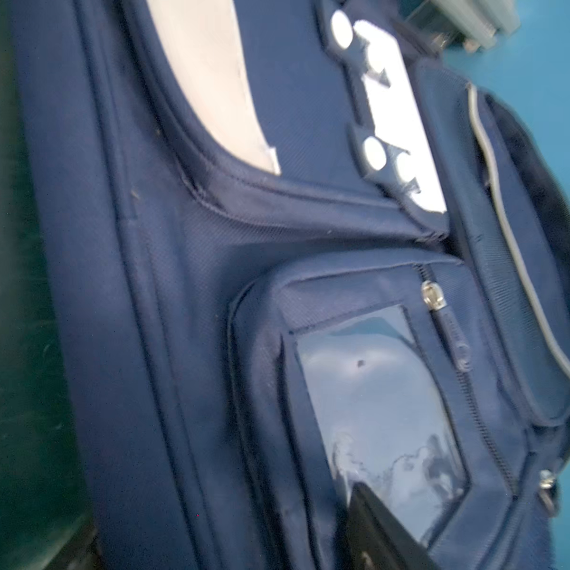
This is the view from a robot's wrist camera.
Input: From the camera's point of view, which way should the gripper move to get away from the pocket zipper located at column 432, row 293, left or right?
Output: left
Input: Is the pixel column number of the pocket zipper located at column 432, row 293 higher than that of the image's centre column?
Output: yes
